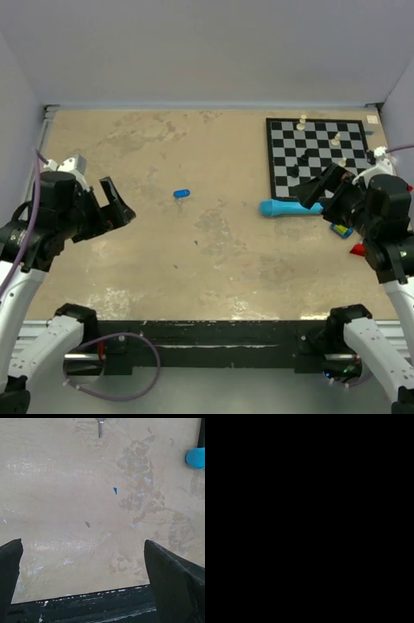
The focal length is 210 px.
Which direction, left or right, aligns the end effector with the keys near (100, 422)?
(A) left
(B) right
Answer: B
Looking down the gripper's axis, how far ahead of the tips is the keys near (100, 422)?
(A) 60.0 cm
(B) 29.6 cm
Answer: B
